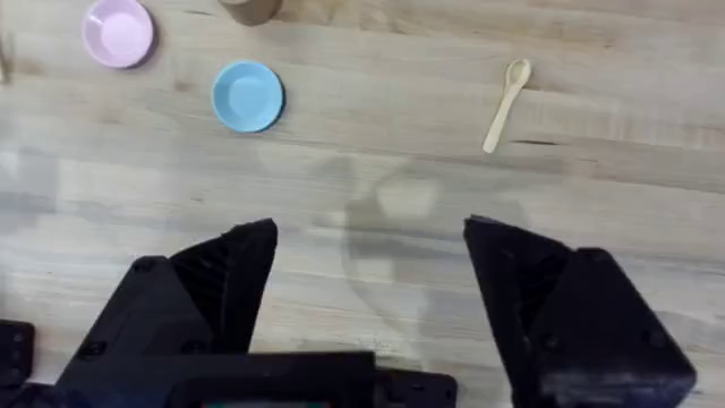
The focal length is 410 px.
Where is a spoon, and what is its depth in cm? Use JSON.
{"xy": [505, 104], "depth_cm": 46.1}
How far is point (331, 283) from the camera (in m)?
0.48
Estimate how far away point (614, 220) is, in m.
0.47
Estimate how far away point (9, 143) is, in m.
0.48
